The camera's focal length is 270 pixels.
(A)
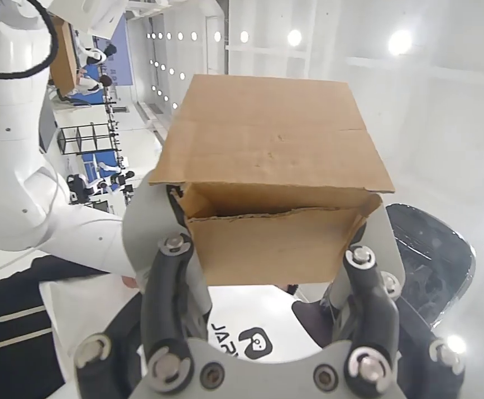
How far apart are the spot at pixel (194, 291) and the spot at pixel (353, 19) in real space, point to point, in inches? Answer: Somewhere around 253.6 inches.
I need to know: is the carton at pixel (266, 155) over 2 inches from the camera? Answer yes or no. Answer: Yes.
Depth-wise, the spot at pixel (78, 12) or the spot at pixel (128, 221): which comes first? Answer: It's the spot at pixel (128, 221).
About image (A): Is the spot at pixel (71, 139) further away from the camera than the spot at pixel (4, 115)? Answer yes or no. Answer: Yes.
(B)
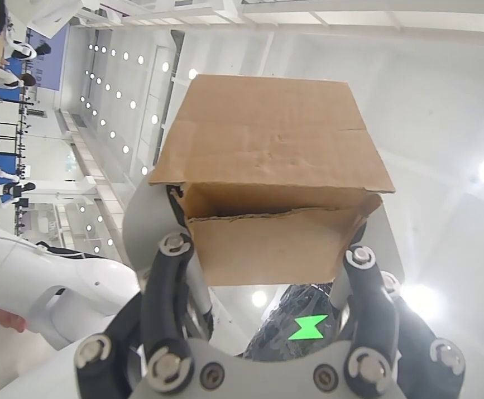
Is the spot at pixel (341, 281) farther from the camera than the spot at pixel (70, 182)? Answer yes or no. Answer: No.
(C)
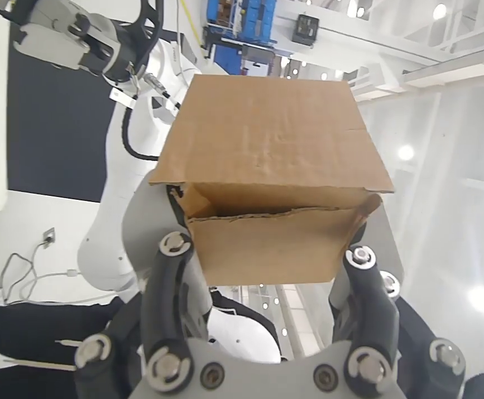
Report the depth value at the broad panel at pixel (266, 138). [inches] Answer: I'd estimate 4.2 inches.
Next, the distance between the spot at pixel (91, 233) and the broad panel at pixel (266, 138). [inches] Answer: They're about 17.1 inches apart.
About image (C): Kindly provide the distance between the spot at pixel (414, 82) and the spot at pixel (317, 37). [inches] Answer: approx 102.7 inches
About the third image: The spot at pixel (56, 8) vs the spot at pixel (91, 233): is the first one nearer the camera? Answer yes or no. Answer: Yes.
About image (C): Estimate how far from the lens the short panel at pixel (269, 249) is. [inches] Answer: 4.6 inches.
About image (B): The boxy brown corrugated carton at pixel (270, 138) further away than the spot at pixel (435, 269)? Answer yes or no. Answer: No.
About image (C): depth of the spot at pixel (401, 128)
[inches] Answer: It's about 237.8 inches away.
